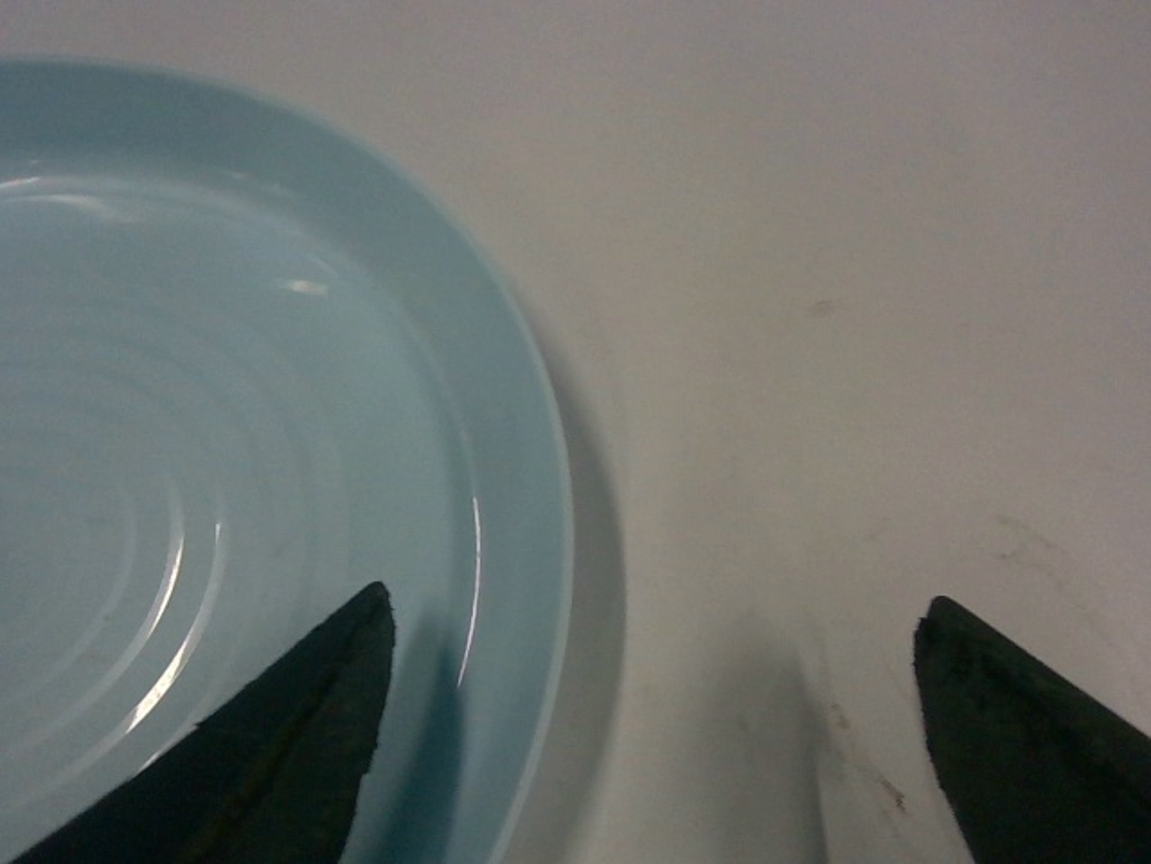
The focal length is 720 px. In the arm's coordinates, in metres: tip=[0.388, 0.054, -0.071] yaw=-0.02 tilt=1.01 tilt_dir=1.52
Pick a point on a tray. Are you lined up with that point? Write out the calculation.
Tray: pixel (236, 414)
Where the gripper would land, going straight down: (634, 643)
Gap right in the picture ≈ -0.072 m
Gap up in the picture ≈ 0.037 m
Picture right, in the arm's axes = (cos(yaw), sin(yaw)) = (cos(-0.02), sin(-0.02)) = (1.000, -0.020)
Picture up, in the arm's axes = (-sin(yaw), cos(yaw)) = (0.020, 1.000)
Move = gap right × picture right + gap up × picture up = -0.072 × (1.000, -0.020) + 0.037 × (0.020, 1.000) = (-0.071, 0.038) m
Goal = tip + move = (0.388, 0.054) + (-0.071, 0.038) = (0.317, 0.092) m
Length of the move = √((-0.071)² + 0.038²) = 0.081 m
Lined up (within 0.02 m)? 0.081 ≥ 0.02, so no
